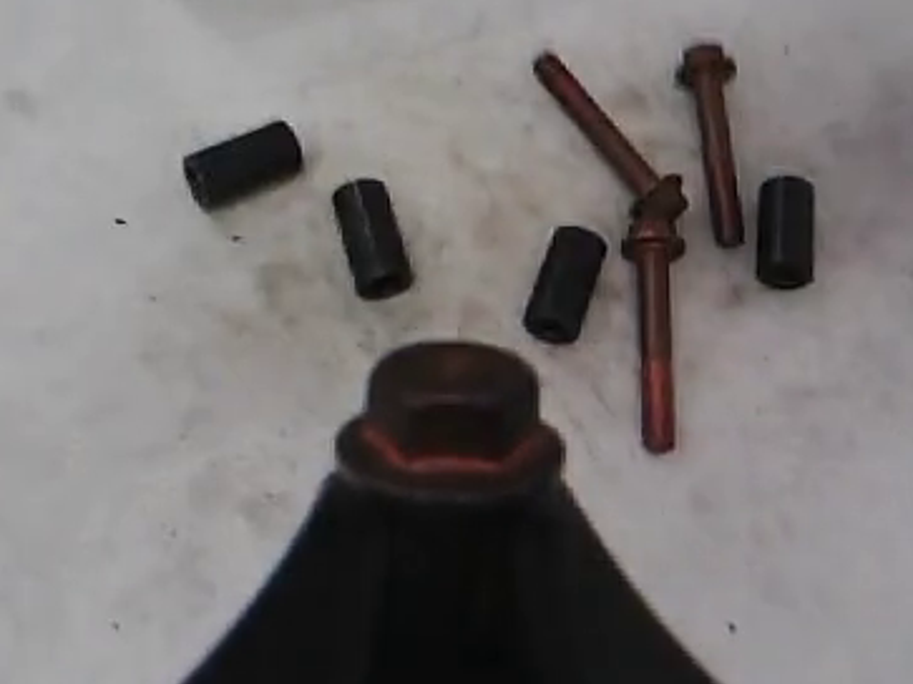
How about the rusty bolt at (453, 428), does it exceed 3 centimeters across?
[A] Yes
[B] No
[B] No
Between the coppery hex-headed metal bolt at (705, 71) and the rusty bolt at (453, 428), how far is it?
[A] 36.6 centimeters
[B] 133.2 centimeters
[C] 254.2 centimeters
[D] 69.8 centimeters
[A] 36.6 centimeters
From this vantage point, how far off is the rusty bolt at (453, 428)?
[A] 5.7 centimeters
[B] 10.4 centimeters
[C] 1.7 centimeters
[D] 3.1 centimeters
[B] 10.4 centimeters
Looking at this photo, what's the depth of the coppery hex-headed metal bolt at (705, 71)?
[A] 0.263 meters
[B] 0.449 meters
[B] 0.449 meters
